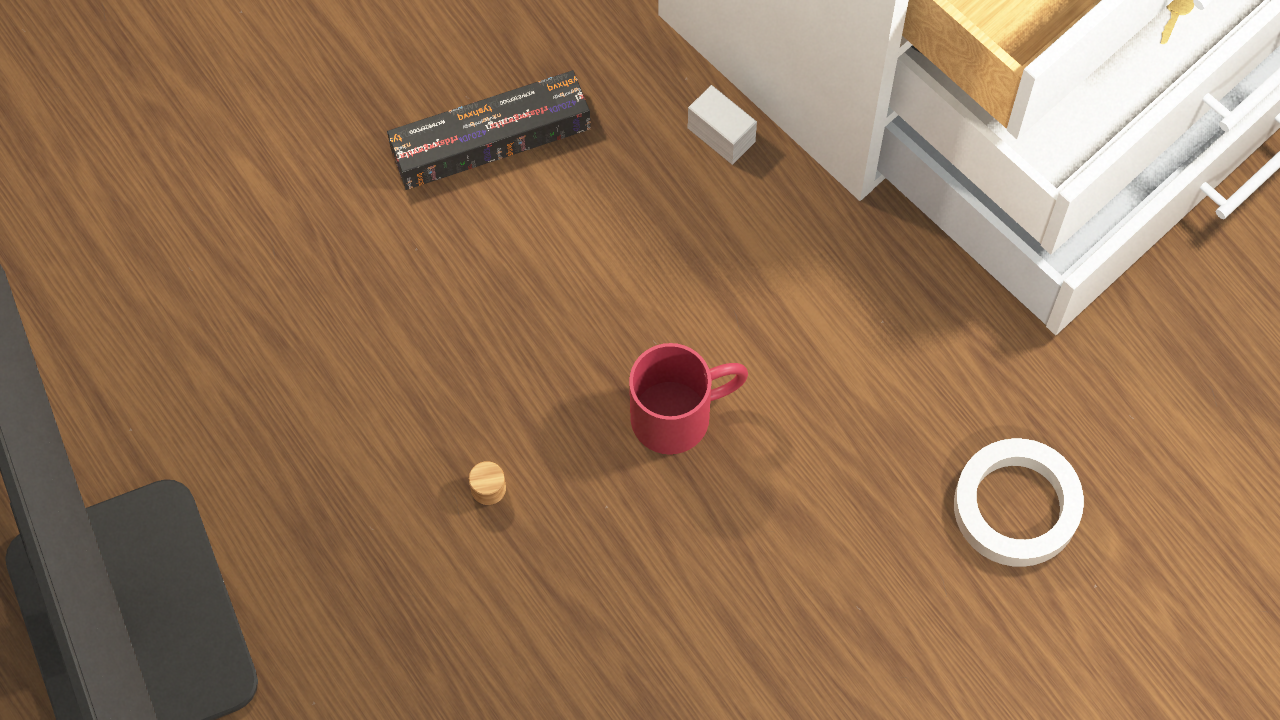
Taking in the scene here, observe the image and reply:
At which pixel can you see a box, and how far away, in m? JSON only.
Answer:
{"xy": [489, 129], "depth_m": 2.257}

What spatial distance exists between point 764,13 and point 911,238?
260 millimetres

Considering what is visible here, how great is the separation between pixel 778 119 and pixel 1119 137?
14.51 inches

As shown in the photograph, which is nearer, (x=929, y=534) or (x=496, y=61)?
(x=929, y=534)

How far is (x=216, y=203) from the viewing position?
89.53 inches

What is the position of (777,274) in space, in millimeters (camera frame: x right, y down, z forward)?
(125, -78, 2244)

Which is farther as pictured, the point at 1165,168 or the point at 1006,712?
the point at 1165,168

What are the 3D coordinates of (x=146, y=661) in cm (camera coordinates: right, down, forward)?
(-42.1, 25.7, 210.4)

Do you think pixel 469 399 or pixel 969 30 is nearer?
pixel 969 30

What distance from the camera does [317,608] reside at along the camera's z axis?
2.130 metres

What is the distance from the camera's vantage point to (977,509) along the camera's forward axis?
7.003ft

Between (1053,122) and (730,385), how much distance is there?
1.186 ft

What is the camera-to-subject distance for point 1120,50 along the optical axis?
2.163m

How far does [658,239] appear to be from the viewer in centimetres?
225.8

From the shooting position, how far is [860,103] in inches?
83.41

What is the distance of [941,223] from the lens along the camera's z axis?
2.233m

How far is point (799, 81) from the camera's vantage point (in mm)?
2189

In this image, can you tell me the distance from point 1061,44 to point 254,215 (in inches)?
30.66
